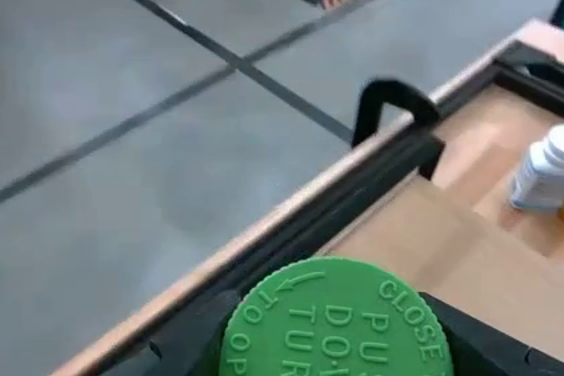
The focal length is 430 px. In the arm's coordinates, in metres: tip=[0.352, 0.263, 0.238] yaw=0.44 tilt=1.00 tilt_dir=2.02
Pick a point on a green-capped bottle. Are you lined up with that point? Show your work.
Green-capped bottle: at (332, 366)
Spot straight below the gripper: (331, 313)
Gap right in the picture ≈ -0.002 m
Gap up in the picture ≈ -0.023 m
Picture right, in the arm's axes = (cos(yaw), sin(yaw)) = (cos(0.44), sin(0.44)) = (0.905, 0.426)
Picture up, in the arm's axes = (-sin(yaw), cos(yaw)) = (-0.426, 0.905)
Move = gap right × picture right + gap up × picture up = -0.002 × (0.905, 0.426) + (-0.023) × (-0.426, 0.905) = (0.008, -0.022) m
Target = tip + move = (0.352, 0.263) + (0.008, -0.022) = (0.360, 0.241) m
Length of the move = √(0.008² + (-0.022)²) = 0.023 m
Lined up (within 0.02 m)? 0.023 ≥ 0.02, so no
